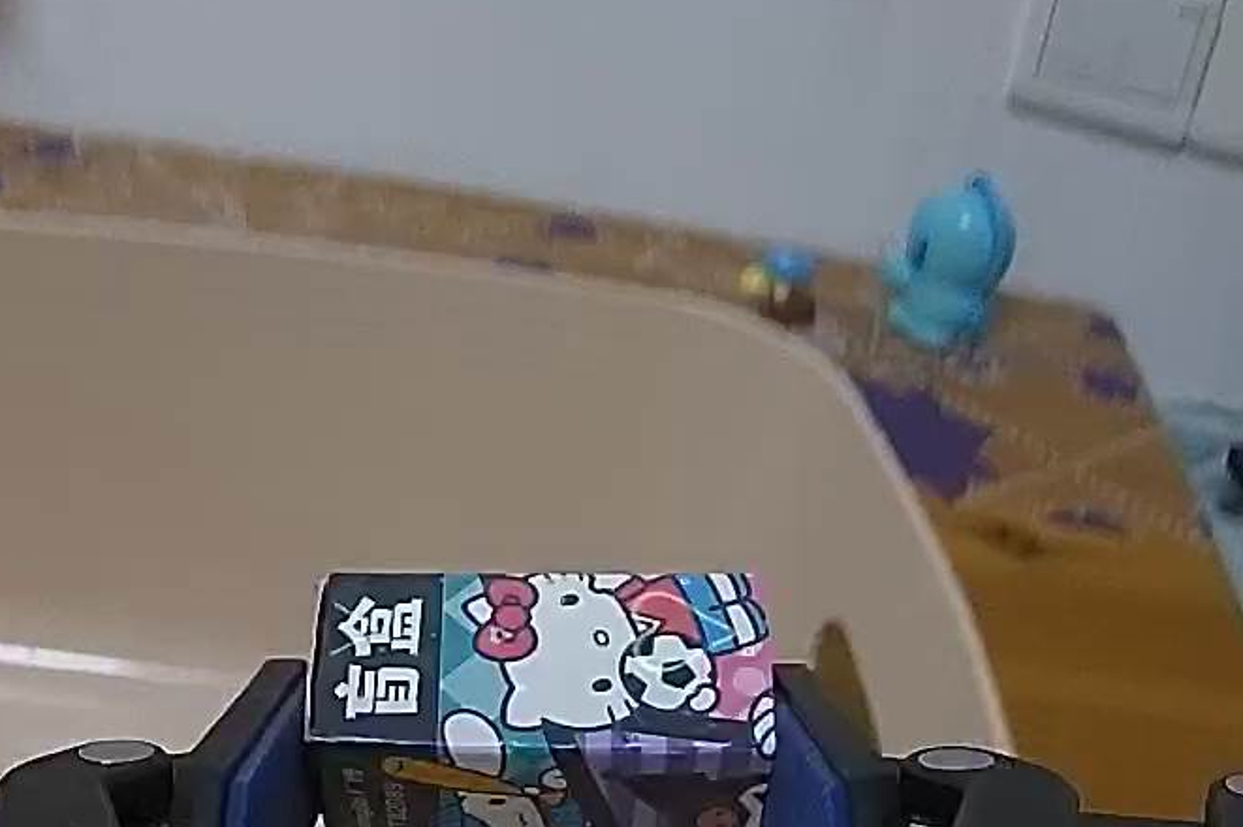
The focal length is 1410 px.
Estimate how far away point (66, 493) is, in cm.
31.7
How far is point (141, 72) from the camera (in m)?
0.639
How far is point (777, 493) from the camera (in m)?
0.287
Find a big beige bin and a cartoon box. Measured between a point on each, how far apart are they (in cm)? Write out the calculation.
Big beige bin: pixel (12, 483), depth ≈ 31.6 cm
Cartoon box: pixel (482, 713), depth ≈ 13.0 cm
Gap across the image ≈ 12.1 cm
Depth gap = 31.6 - 13.0 = 18.6 cm
Total distance = √(gap across the image² + depth gap²) = √(12.1² + 18.6²) = 22.2 cm
